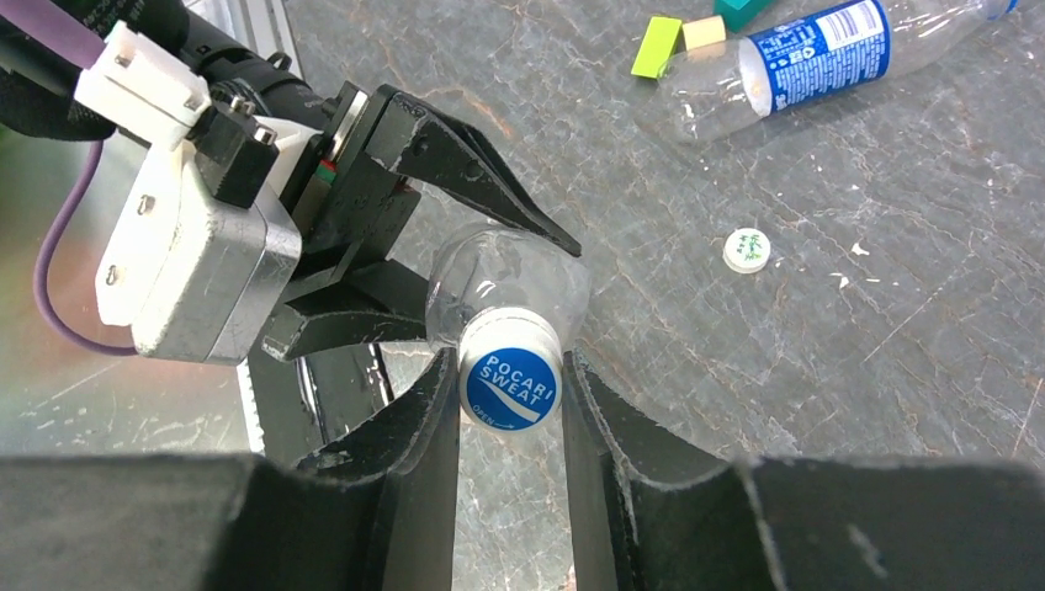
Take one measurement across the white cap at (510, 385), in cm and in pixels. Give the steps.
Real size ≈ 3.4 cm
Edges: (510, 308), (510, 431)
Size in pixels = 431 - 308 = 123 px
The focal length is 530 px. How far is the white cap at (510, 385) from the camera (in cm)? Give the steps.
Distance from the camera = focal length · real size / size in pixels = 530 · 3.4 / 123 = 14.7 cm
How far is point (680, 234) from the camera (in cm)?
39.2
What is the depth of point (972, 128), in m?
0.359
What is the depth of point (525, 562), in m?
0.360
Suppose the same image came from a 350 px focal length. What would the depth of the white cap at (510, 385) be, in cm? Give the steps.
Distance from the camera = focal length · real size / size in pixels = 350 · 3.4 / 123 = 9.7 cm
